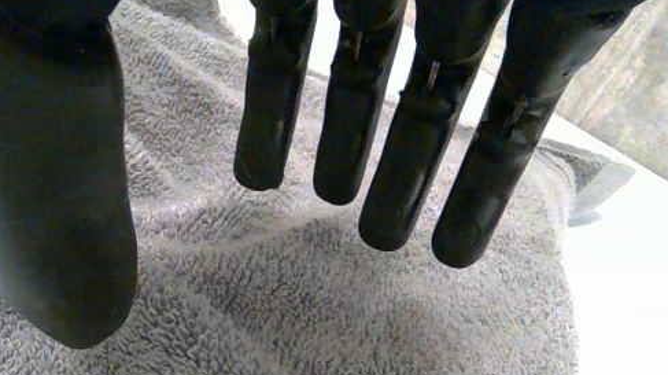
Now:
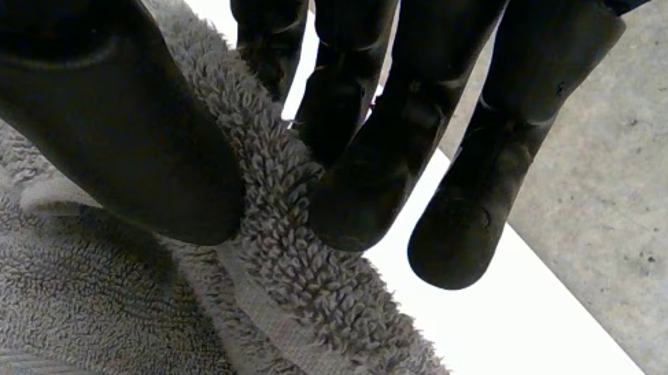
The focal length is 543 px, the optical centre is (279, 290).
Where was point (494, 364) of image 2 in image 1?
out of view
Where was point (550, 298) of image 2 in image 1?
out of view
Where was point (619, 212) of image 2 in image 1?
out of view
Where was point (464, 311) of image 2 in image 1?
[639, 250]
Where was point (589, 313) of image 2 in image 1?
out of view
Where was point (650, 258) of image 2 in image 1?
out of view
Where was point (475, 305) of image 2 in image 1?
[647, 243]
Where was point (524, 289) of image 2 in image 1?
out of view
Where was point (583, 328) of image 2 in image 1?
out of view
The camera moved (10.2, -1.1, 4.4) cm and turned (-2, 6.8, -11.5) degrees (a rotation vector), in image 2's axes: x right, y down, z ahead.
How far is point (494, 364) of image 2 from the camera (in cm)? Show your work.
In image 1: out of view, so can't triangulate
Estimated depth ≈ 43.1 cm
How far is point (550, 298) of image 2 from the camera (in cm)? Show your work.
In image 1: out of view, so can't triangulate
Estimated depth ≈ 53.8 cm
